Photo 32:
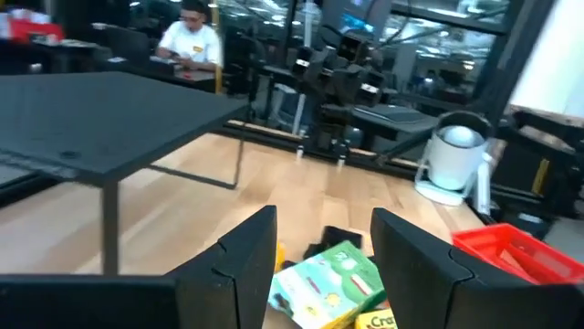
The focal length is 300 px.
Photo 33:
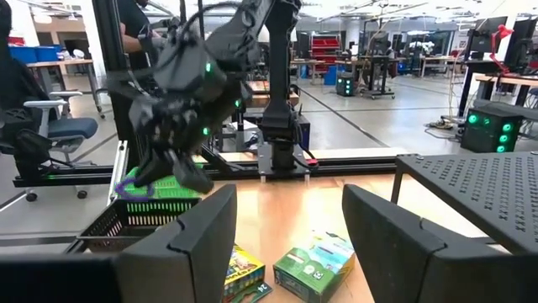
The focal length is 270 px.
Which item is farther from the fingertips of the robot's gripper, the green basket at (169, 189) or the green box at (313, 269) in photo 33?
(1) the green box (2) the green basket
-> 2
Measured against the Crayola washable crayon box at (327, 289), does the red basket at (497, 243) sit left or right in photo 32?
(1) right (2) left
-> 1
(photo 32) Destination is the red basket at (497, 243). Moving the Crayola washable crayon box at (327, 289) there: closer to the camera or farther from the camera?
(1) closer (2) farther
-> 2
